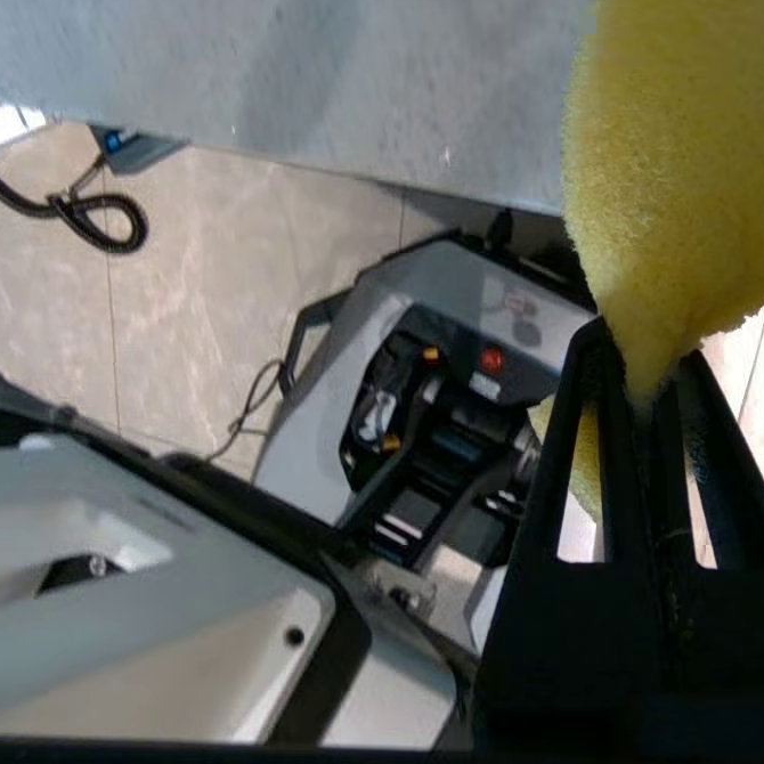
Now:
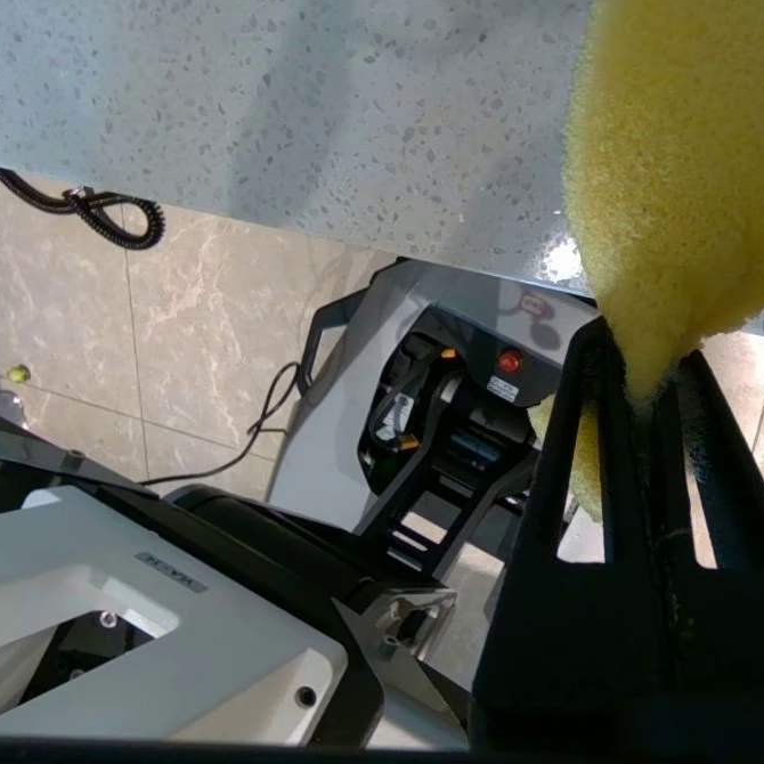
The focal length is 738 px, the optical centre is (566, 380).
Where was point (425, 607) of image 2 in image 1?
[408, 591]
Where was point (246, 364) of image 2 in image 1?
[227, 369]
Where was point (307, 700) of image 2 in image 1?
[295, 640]
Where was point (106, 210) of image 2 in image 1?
[90, 215]
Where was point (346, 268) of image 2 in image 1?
[330, 272]
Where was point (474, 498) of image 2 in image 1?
[453, 498]
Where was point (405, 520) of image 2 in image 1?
[386, 516]
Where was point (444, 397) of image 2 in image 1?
[426, 396]
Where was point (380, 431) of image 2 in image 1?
[362, 431]
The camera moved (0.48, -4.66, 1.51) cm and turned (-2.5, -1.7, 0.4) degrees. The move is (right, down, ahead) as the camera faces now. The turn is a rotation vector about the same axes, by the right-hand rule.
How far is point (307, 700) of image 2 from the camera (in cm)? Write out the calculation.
Match in image 1: (295, 640)
Lens distortion: small
With the camera's turn undone = (295, 640) rotated by (2.5, 1.7, -0.4) degrees = (325, 604)
Parallax in y = 604 - 700 = -96 px
Pixels from centre = 604 - 380 = 224 px
Depth = (focal length * move down - pixels from centre * move ahead) / parallax = (738 * (-4.66) - 224 * 1.51) / (-96) = (-3439.08 - 338.24) / (-96) = -3777.32 / (-96) = 39.3 cm
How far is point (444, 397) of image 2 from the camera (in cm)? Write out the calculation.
Match in image 1: (426, 396)
Lens distortion: small
With the camera's turn undone = (426, 396) rotated by (2.5, 1.7, -0.4) degrees = (449, 365)
Parallax in y = 365 - 397 = -32 px
Pixels from centre = 365 - 380 = -15 px
Depth = (focal length * move down - pixels from centre * move ahead) / parallax = (738 * (-4.66) - (-15) * 1.51) / (-32) = (-3439.08 - (-22.65)) / (-32) = -3416.43 / (-32) = 106.8 cm
